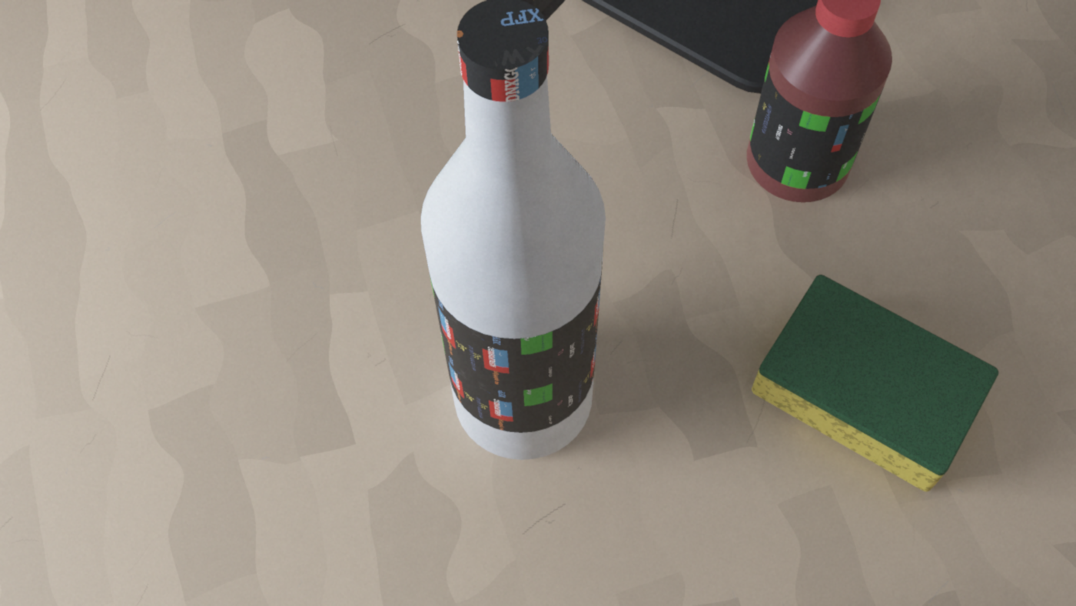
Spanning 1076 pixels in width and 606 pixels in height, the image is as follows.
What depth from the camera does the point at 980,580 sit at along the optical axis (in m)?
0.61

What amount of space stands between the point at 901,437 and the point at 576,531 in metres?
0.17

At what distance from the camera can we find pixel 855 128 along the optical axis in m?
0.65

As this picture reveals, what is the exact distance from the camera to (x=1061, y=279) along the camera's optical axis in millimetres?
685

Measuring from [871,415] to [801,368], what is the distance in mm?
43

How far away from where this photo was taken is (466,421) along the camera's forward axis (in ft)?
2.06

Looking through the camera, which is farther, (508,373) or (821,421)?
(821,421)

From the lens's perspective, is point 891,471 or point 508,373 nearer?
point 508,373

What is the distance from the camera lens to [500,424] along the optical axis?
596 millimetres

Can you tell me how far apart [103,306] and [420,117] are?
219 mm

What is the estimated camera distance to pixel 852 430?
61.9 cm

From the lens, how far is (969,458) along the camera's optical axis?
0.64 meters

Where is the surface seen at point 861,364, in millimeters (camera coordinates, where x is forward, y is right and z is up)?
(626, 170, -32)

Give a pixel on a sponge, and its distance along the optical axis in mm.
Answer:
(875, 382), 622 mm

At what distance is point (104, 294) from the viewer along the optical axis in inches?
27.06

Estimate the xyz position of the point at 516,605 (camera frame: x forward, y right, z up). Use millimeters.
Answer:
(603, -11, -153)

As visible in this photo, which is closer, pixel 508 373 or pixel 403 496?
pixel 508 373

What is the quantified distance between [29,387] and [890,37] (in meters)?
0.56
